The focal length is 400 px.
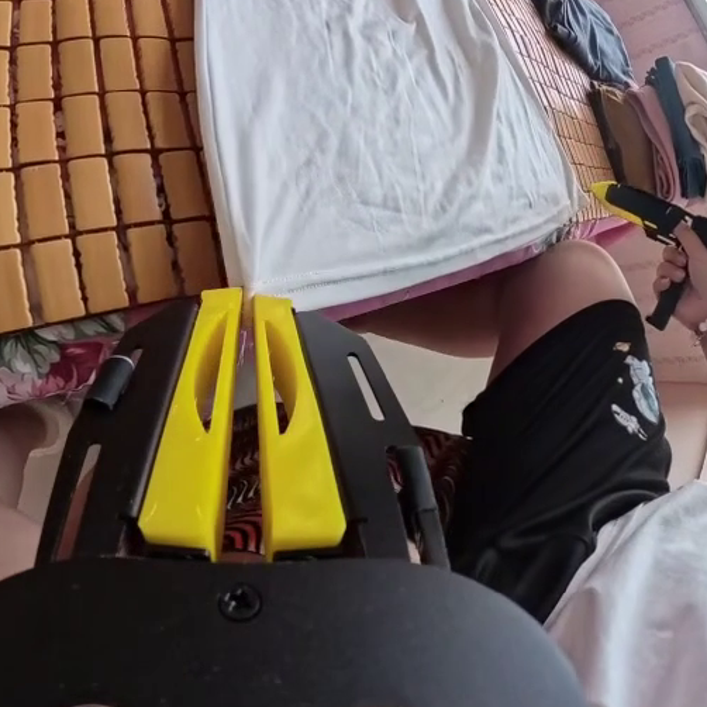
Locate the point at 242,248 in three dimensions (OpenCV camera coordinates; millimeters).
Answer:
(-53, -50, 181)

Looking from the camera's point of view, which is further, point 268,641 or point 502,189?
point 502,189

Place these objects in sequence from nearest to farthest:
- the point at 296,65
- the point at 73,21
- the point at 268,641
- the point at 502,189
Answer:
the point at 268,641, the point at 73,21, the point at 296,65, the point at 502,189

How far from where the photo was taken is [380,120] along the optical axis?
0.810 feet

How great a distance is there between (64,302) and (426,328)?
479 millimetres

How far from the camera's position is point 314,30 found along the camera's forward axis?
0.214 m

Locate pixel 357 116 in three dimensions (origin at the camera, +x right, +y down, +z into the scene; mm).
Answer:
(9, -155, 234)

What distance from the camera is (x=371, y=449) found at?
81 millimetres

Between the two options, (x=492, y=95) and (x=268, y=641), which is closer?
(x=268, y=641)

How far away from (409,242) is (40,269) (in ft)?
0.722

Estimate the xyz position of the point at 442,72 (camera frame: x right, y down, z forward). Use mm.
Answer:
(94, -241, 296)

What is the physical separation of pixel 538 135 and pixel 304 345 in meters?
0.452

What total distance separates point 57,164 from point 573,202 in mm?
525

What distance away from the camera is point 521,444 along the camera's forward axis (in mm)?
316

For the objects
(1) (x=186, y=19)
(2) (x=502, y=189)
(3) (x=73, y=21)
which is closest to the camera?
(3) (x=73, y=21)

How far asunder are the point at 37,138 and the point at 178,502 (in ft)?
0.582

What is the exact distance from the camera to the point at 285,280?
20.4cm

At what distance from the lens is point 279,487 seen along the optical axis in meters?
0.072

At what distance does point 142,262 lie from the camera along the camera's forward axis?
16.0cm

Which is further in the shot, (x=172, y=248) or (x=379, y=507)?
(x=172, y=248)

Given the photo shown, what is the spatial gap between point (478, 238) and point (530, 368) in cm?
12.9

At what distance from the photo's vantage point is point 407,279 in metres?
0.270

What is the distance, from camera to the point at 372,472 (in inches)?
3.05
